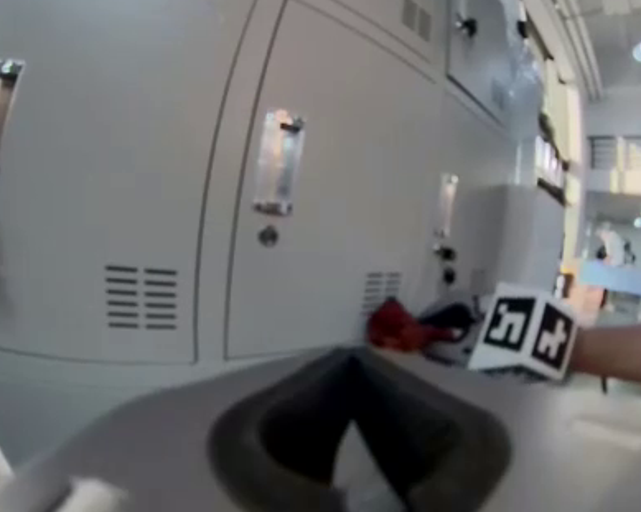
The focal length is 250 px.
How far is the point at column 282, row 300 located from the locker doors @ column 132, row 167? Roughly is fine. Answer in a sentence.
Going straight from the point at column 282, row 300 to the locker doors @ column 132, row 167 covers 20 cm.
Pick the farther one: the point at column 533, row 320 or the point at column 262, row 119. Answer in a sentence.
In terms of distance to the camera, between the point at column 533, row 320 and the point at column 262, row 119 the larger belongs to the point at column 262, row 119.
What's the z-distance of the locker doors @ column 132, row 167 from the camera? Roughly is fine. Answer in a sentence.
The z-distance from the camera to the locker doors @ column 132, row 167 is 19 cm.
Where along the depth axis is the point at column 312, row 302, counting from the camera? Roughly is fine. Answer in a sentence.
From the viewpoint of this photo, the point at column 312, row 302 is 30 cm away.
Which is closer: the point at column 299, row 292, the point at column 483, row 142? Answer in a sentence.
In the depth comparison of the point at column 299, row 292 and the point at column 483, row 142, the closer one is the point at column 299, row 292.
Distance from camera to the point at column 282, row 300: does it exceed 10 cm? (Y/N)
Y
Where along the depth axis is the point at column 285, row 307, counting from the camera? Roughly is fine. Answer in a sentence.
Judging by eye, the point at column 285, row 307 is 29 cm from the camera.
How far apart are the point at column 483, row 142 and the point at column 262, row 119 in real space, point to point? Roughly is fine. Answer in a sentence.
The direct distance between the point at column 483, row 142 and the point at column 262, row 119 works out to 45 cm.
